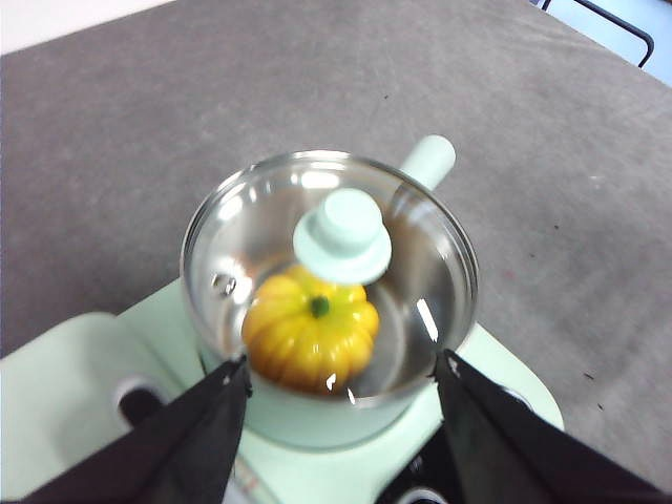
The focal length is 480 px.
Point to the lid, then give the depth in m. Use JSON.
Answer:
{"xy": [331, 253], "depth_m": 0.231}

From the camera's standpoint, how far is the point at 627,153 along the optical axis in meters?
0.585

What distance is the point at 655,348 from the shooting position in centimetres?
43.1

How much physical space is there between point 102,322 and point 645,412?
1.357ft

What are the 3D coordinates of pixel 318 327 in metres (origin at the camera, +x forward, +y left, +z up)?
(0.272, 0.014, -0.043)

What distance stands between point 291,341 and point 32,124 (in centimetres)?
37.5

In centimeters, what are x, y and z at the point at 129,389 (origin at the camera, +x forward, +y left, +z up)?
(21.7, 9.7, -6.2)

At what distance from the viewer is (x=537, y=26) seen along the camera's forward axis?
722 millimetres

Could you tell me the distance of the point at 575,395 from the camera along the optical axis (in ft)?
1.288

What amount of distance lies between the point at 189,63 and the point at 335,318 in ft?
1.336

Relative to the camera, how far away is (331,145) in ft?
1.675

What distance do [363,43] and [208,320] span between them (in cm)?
50.0

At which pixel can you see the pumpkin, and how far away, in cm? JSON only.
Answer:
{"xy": [311, 339], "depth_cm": 26.7}

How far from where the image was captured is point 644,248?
500mm

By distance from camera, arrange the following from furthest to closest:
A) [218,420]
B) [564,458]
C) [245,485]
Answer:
[245,485]
[218,420]
[564,458]

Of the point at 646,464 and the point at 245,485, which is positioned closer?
the point at 245,485

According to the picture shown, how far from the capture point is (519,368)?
334mm

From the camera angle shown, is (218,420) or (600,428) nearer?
(218,420)

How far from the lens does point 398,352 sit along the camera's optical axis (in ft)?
1.062
